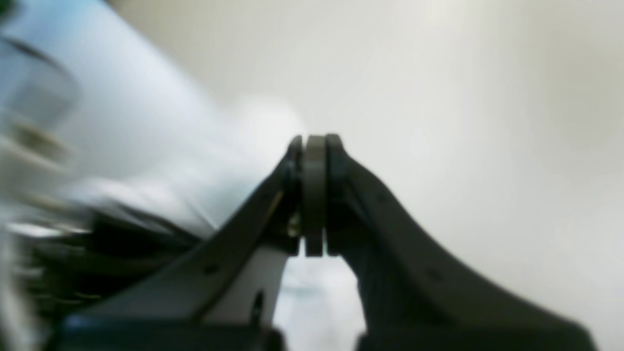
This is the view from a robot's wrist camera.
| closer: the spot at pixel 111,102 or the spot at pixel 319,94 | The spot at pixel 319,94. |
